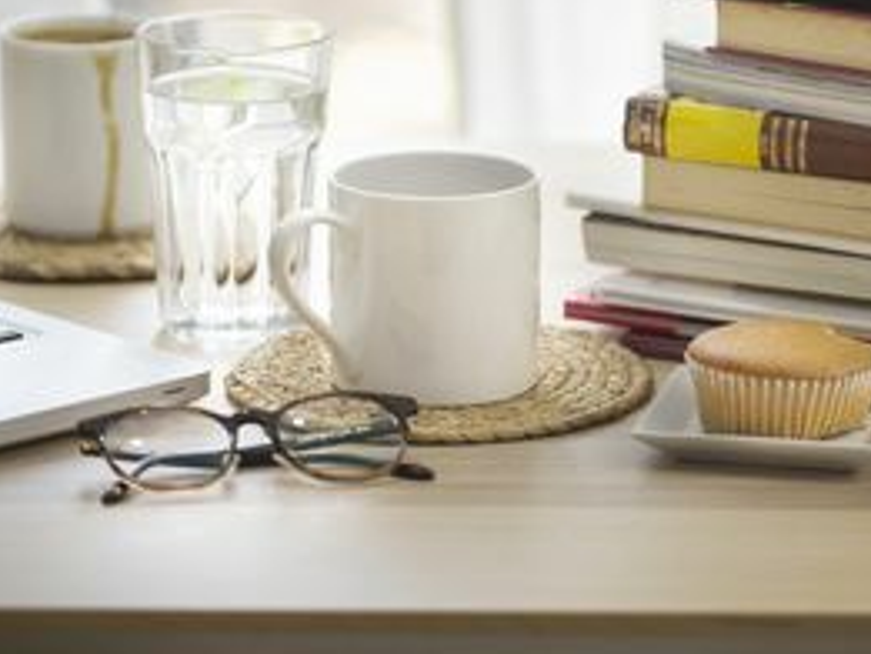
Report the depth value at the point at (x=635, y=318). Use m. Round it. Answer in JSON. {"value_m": 1.7}
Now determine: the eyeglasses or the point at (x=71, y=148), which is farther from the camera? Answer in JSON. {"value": "point at (x=71, y=148)"}
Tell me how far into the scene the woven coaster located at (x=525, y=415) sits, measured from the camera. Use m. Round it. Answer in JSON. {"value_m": 1.6}
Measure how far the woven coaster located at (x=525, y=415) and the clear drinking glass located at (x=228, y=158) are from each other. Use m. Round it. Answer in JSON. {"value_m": 0.2}
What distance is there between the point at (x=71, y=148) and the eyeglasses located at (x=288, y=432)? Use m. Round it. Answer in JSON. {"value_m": 0.3}
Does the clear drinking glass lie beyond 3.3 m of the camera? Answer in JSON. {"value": false}
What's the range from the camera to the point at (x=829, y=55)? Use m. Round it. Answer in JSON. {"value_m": 1.7}
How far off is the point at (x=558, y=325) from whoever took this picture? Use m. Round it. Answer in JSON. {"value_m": 1.7}
